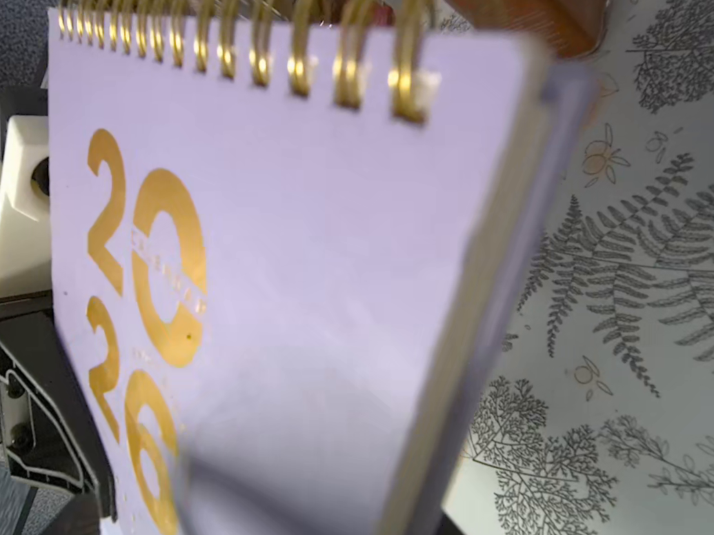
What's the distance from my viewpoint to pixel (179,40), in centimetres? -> Pixel (179,40) sits about 7.0 cm away.
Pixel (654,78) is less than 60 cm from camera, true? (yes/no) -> yes
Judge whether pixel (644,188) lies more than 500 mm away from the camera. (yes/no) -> no
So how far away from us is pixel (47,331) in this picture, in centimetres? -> It's about 15.1 cm away.
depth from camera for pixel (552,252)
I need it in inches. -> Somewhere near 10.6 in.
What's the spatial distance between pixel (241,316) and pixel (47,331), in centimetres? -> approx 13.0 cm
